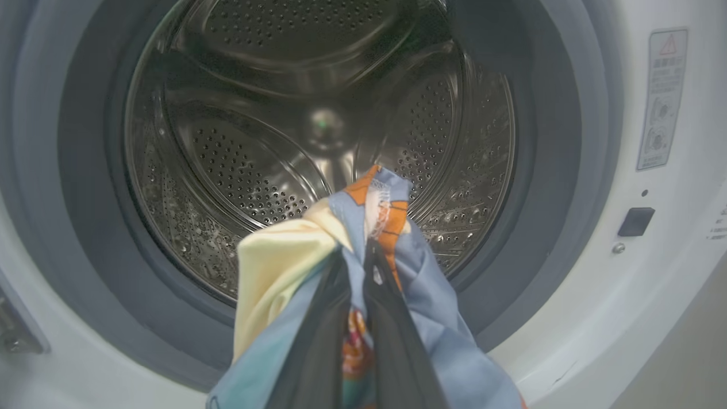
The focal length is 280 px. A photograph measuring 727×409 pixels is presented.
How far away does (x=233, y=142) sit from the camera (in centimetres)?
43.4

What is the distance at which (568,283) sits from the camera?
0.209 meters

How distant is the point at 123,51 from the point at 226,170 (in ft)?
1.063

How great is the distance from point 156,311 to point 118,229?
0.058 meters

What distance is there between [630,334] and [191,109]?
54.3cm

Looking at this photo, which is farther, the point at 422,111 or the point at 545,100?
the point at 422,111

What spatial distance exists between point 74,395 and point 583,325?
1.241 ft

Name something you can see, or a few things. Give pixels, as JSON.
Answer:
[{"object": "clothes", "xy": [425, 297]}, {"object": "grey rubber ring", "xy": [549, 170]}]

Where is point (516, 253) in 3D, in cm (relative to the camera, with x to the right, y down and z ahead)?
(11.4, 3.7, 21.1)

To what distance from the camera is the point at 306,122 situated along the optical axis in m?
0.444

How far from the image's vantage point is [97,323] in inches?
6.10

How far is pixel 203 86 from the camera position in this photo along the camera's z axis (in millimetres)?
378

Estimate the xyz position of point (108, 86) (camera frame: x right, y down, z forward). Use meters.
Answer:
(-0.125, -0.058, 0.133)

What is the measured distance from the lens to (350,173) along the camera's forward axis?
1.570 ft

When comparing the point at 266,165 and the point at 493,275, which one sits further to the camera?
the point at 266,165

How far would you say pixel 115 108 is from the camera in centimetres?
14.8

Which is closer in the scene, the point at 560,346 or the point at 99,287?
the point at 99,287

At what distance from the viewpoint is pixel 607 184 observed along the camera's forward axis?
0.171 metres
